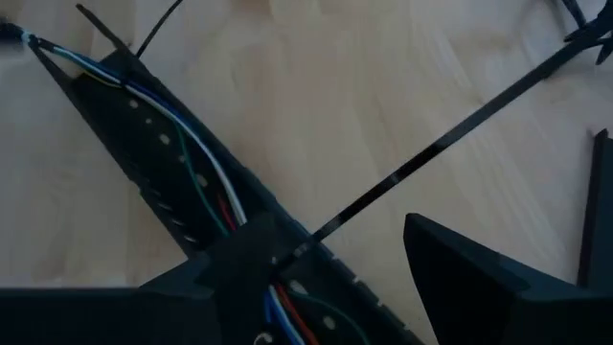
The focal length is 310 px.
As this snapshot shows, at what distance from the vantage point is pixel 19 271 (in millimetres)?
208

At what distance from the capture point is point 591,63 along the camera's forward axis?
0.219 metres

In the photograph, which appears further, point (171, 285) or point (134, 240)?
point (134, 240)

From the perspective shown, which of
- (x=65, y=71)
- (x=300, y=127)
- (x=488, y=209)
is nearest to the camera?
(x=488, y=209)

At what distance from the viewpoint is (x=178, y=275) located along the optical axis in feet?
0.207

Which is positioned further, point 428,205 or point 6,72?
point 6,72

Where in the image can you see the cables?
[212, 160]

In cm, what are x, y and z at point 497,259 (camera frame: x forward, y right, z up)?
(7.1, 4.3, -2.0)

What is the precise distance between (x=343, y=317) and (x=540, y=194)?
0.140 meters

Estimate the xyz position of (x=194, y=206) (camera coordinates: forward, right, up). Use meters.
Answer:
(0.209, -0.078, -0.022)

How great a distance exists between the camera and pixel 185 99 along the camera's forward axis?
25.3 cm

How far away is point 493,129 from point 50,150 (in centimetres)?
33.8

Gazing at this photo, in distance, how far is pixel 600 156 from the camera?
18.9 centimetres

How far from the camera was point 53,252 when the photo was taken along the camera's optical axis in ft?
0.693

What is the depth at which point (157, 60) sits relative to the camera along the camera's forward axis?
27.6cm

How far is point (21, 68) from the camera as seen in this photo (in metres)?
0.295

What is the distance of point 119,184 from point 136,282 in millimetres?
75

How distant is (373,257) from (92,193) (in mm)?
206
